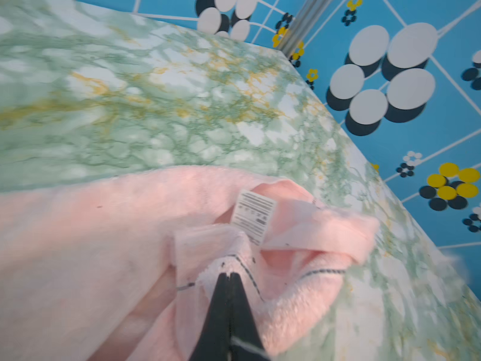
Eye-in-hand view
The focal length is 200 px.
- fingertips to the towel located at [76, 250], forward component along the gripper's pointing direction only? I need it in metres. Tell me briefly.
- Approx. 0.028 m.
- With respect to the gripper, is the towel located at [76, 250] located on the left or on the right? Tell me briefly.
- Confirmed: left.
